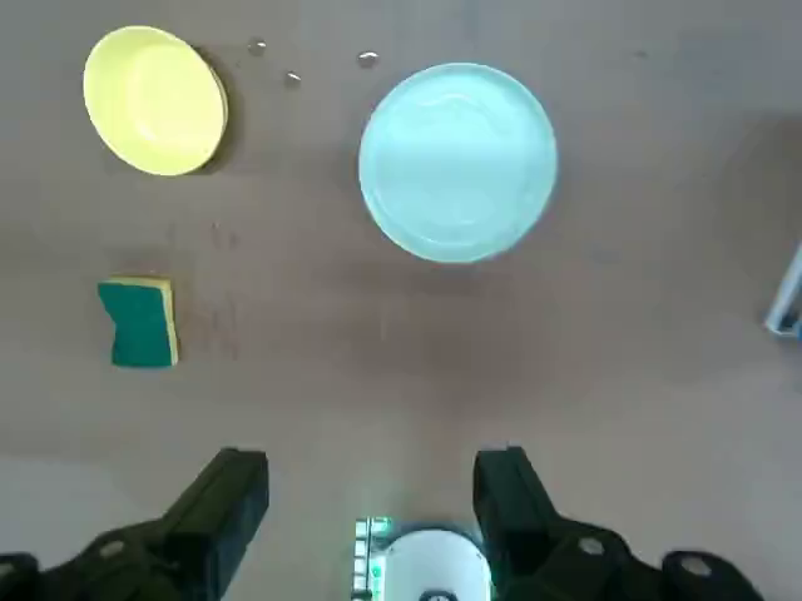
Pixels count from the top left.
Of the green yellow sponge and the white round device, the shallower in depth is the green yellow sponge.
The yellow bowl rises 1.7 inches from the table.
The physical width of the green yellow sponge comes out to 2.5 inches.
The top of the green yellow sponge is 1.1 inches above the table.
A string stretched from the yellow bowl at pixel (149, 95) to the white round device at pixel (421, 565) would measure 26.3 inches.
